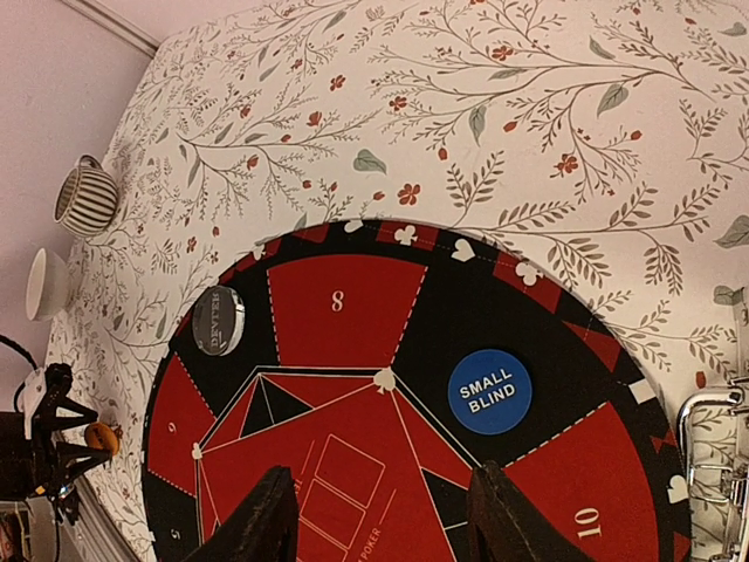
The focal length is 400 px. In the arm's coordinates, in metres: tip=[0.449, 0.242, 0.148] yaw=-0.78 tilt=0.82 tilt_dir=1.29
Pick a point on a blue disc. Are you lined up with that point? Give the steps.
Blue disc: pixel (489, 389)
Where the gripper would land if lowered vertically: (488, 424)
Error right in the picture ≈ 0.002 m
Error up in the picture ≈ 0.020 m
Picture right, in the arm's axes = (cos(yaw), sin(yaw)) = (cos(-0.78), sin(-0.78)) = (0.711, -0.703)
Picture up, in the arm's axes = (-sin(yaw), cos(yaw)) = (0.703, 0.711)
Move = error right · picture right + error up · picture up = 0.002 · (0.711, -0.703) + 0.020 · (0.703, 0.711) = (0.015, 0.013) m
Target = tip + move = (0.449, 0.242) + (0.015, 0.013) = (0.464, 0.255) m
Length of the move = √(0.015² + 0.013²) = 0.01985 m
Lined up (within 0.02 m)? 0.01985 < 0.02, so yes
